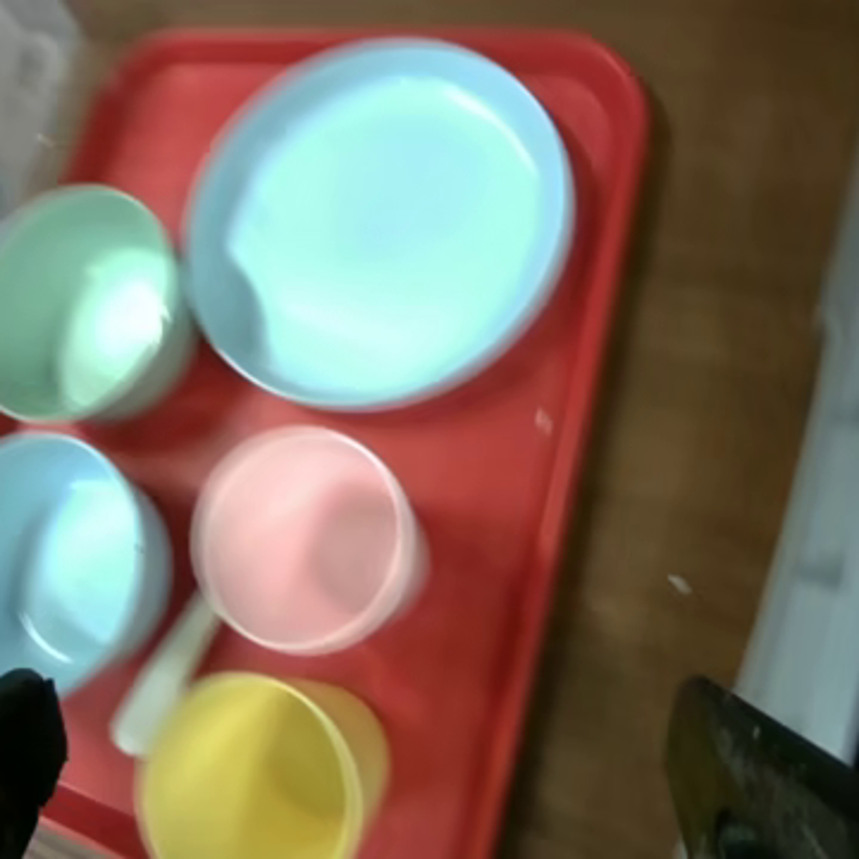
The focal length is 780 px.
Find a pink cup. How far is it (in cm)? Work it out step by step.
Position in the image: (306, 533)
Opposite edges: (240, 446), (367, 636)
Span in pixels = sqrt((367 - 240)**2 + (636 - 446)**2) = 229 px
Physical span ~ 8.0 cm
Depth = focal length * physical span / span in pixels = 780 * 8.0 / 229 = 27.2 cm
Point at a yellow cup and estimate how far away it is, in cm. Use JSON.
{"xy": [263, 771], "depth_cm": 32.1}
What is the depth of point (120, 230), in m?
0.402
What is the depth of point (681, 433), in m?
0.318
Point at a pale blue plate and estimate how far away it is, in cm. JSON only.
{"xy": [380, 218], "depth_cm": 37.8}
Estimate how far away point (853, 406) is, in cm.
23.6
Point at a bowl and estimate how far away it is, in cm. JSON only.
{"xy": [41, 545], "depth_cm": 39.0}
